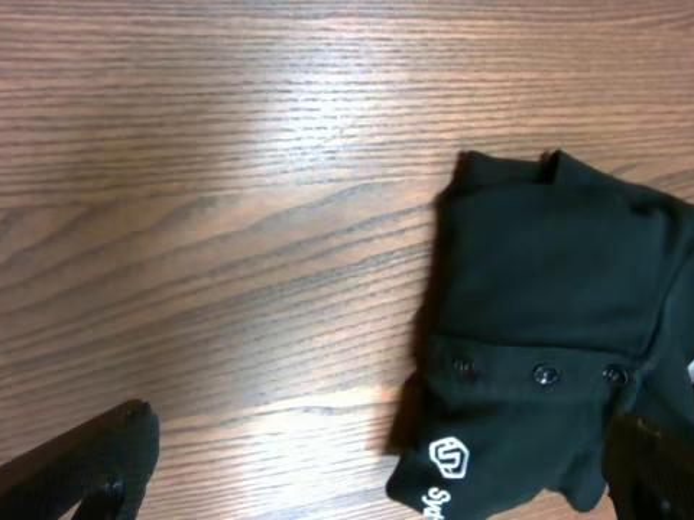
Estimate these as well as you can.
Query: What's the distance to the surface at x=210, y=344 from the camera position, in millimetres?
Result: around 256 millimetres
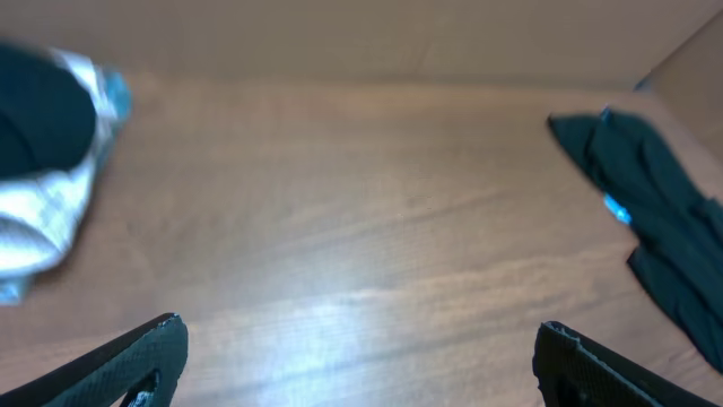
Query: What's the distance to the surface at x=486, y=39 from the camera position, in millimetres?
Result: around 649 millimetres
